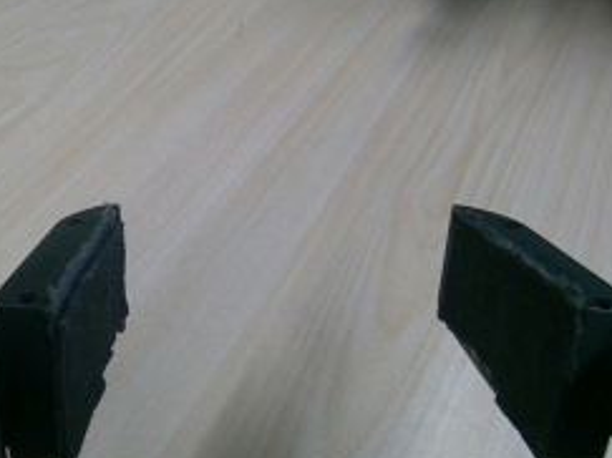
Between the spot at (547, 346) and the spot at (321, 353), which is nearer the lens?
spot at (547, 346)
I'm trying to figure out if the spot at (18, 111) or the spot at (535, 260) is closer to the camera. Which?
spot at (535, 260)
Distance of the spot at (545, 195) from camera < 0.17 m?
No.
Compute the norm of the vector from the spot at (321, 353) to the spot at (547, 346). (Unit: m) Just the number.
0.089
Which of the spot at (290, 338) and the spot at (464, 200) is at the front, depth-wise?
spot at (290, 338)
